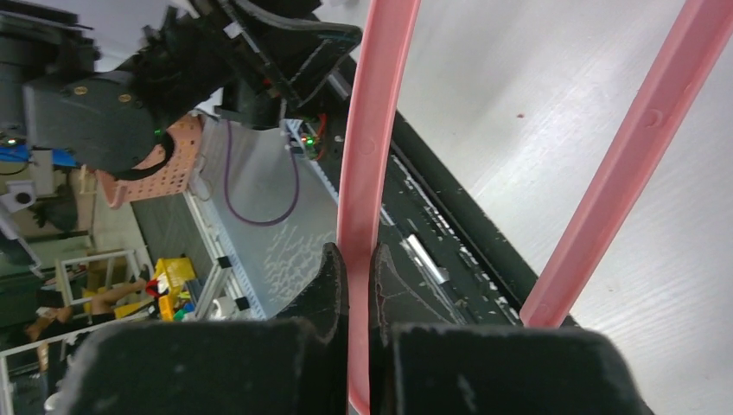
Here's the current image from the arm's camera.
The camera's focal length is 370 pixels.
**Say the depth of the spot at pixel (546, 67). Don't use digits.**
Thirteen inches.

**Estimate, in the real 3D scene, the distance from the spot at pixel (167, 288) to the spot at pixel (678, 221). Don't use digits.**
One hundred thirty-six inches.

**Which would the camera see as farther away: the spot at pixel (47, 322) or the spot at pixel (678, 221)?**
The spot at pixel (47, 322).

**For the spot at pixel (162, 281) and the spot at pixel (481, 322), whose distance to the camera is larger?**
The spot at pixel (162, 281).

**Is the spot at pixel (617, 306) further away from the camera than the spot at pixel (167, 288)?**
Nope.

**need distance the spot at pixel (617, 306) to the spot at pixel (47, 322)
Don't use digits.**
One hundred seventy-eight inches.

